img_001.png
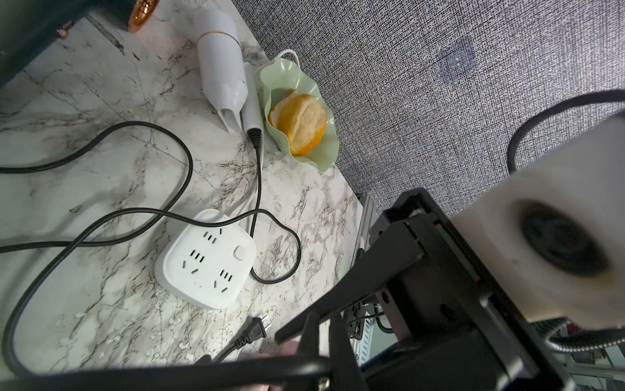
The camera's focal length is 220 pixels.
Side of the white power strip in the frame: left.
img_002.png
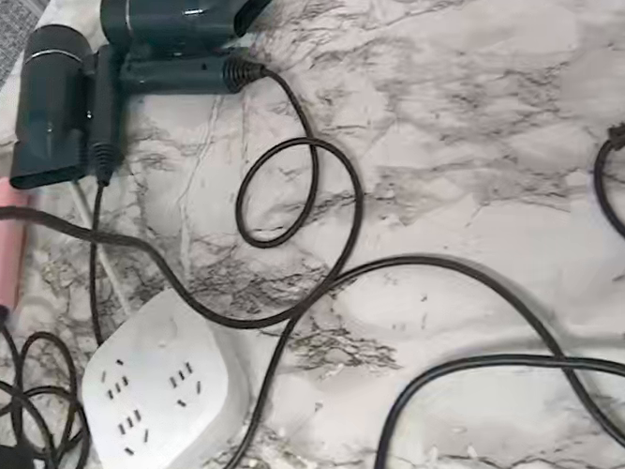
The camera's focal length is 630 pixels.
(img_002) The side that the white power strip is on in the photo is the left.
